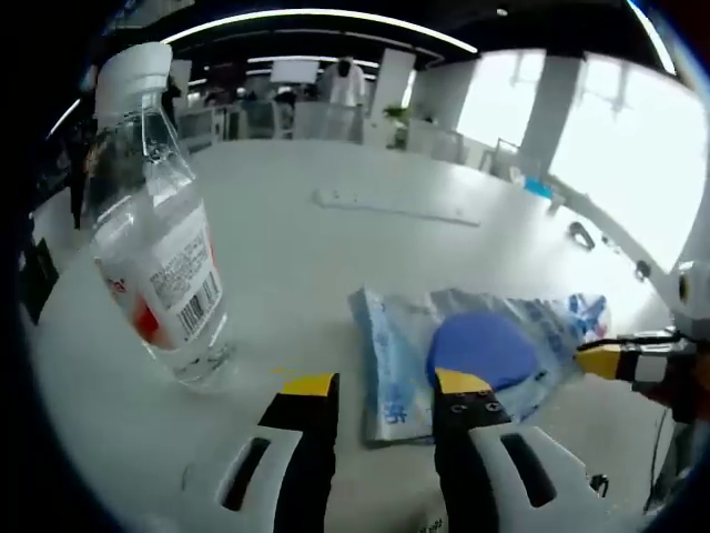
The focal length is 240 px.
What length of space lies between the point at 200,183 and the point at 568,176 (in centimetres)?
282.6

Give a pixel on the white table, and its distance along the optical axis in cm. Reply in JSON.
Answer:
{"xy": [287, 244], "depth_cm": 24.6}

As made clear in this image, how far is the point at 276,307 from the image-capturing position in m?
0.180

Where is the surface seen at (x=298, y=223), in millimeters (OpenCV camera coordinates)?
(-99, -62, 283)

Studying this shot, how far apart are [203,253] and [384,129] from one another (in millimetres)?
3279

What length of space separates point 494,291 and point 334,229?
0.689 ft

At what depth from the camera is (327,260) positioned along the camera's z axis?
0.784 ft

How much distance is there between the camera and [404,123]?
297.7cm

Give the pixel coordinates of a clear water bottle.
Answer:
[155,255]

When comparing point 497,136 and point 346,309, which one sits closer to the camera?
point 346,309

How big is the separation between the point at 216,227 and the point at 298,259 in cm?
13.3

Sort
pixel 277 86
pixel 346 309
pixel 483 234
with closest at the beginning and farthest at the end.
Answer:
1. pixel 346 309
2. pixel 483 234
3. pixel 277 86

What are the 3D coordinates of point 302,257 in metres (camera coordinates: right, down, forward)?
(-0.078, -0.016, 0.235)

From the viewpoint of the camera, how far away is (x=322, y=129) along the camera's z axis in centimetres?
119.8

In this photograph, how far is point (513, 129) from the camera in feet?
7.787

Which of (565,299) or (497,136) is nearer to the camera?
(565,299)

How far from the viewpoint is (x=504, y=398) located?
14.5 cm

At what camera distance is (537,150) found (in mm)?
2020

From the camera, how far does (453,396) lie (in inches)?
3.36
